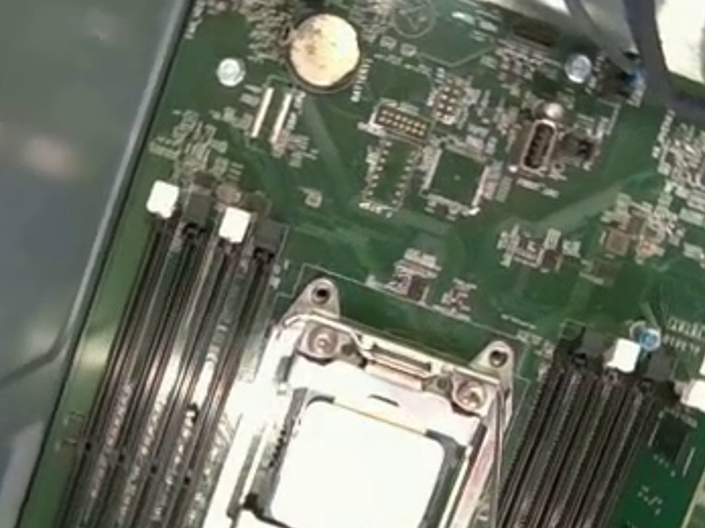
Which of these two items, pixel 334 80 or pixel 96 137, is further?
pixel 334 80

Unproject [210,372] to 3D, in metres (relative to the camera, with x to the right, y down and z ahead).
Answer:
(-0.042, 0.032, 0.237)

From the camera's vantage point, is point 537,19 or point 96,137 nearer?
point 96,137

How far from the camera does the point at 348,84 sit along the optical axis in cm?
23.2

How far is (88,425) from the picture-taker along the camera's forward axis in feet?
0.776

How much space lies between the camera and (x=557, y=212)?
237 mm

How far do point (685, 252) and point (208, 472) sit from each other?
0.156 meters

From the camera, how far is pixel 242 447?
23.9 centimetres

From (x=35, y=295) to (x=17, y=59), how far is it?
0.241ft

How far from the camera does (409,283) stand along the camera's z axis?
23.8 cm

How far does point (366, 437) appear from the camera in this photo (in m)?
0.233

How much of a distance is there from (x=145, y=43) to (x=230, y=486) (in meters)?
0.129

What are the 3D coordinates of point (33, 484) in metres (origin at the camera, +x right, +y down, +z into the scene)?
(-0.096, 0.066, 0.241)

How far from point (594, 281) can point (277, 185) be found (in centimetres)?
9.7

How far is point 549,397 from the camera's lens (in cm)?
23.7

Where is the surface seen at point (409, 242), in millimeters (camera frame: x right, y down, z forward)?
(17, -6, 236)

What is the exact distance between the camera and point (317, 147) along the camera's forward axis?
0.765 feet

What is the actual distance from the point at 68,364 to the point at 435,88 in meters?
0.135

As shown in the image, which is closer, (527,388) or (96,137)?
(96,137)

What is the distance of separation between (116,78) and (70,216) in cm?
3.6

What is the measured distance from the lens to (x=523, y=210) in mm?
236
